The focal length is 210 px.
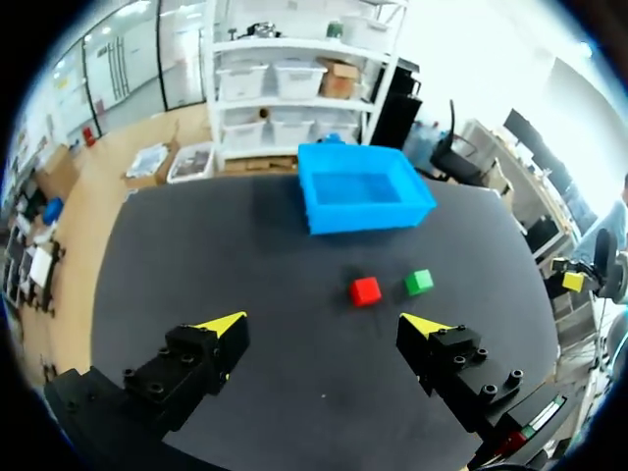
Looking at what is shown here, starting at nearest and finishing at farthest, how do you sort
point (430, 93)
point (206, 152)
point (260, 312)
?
point (260, 312), point (206, 152), point (430, 93)

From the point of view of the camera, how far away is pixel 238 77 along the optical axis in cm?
84.0

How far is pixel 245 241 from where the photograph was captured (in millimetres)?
311

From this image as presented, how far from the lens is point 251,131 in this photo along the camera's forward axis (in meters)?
1.23

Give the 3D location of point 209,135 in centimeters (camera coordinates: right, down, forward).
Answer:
(-114.2, -104.9, 166.4)

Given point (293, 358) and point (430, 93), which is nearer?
point (293, 358)

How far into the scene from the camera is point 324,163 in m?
0.40

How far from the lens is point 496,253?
405 millimetres

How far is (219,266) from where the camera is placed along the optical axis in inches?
11.04

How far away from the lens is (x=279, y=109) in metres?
1.31

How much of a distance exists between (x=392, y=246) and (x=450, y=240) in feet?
0.53

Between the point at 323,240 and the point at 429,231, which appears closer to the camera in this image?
the point at 323,240

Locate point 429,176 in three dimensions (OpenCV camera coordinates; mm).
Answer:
(972, -587, 1656)

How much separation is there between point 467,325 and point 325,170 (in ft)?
1.38

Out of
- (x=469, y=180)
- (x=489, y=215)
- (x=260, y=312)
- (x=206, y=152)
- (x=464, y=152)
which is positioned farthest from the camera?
(x=464, y=152)

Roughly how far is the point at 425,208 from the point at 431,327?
30.8 cm

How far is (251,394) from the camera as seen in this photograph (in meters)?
0.19

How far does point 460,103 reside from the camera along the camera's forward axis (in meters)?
1.53

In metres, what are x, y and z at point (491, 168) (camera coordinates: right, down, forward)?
(1.399, -0.599, 1.223)

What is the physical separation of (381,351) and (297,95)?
1.32 metres

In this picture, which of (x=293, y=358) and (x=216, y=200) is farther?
(x=216, y=200)

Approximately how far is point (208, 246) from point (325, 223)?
19.0cm

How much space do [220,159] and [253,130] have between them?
13.84 inches
